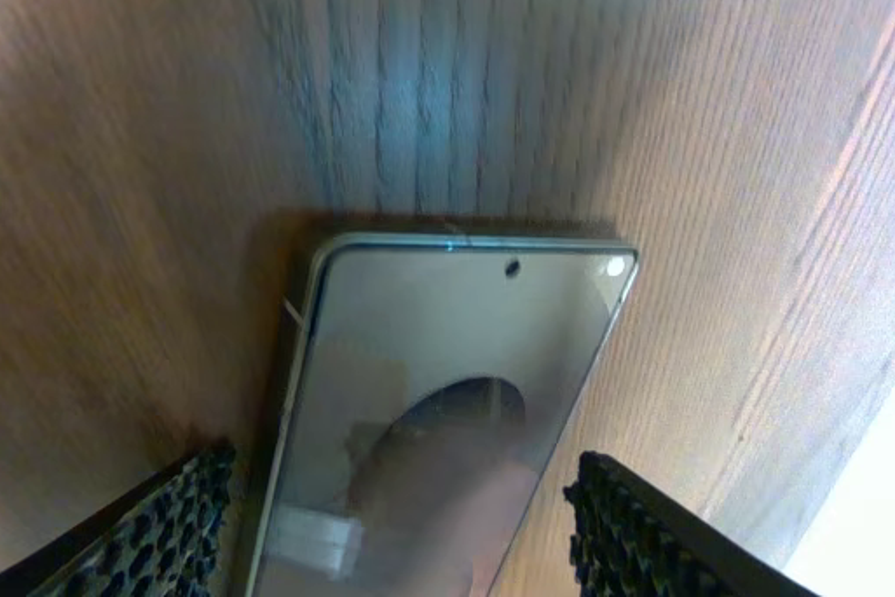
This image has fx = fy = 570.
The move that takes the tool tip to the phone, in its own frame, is 1 centimetre to the right, 2 centimetres up and 2 centimetres forward.
